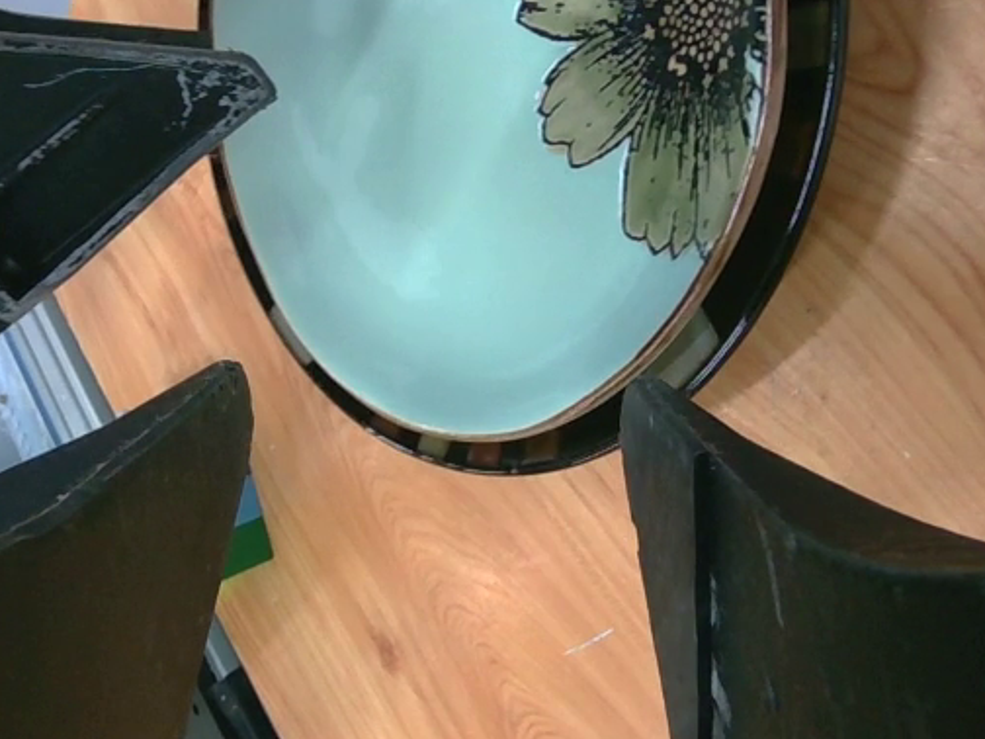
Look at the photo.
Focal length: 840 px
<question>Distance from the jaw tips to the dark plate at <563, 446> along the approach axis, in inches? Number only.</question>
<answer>0.7</answer>
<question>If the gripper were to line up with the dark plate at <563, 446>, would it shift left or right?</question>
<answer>right</answer>
